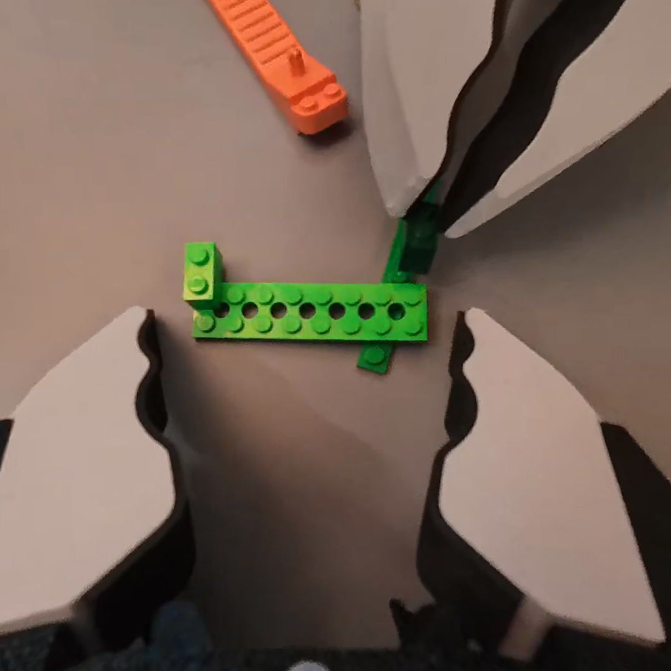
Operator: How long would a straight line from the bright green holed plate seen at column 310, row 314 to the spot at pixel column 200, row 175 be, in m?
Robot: 0.056m.
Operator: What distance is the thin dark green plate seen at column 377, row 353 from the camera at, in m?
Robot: 0.139m.
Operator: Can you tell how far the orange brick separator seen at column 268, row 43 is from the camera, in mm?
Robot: 155mm.
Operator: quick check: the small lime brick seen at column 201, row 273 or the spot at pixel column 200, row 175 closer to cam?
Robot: The small lime brick seen at column 201, row 273.
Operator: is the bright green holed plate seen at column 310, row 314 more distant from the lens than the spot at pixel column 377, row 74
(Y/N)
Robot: Y.
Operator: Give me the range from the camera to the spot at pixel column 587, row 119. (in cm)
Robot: 10.4cm.
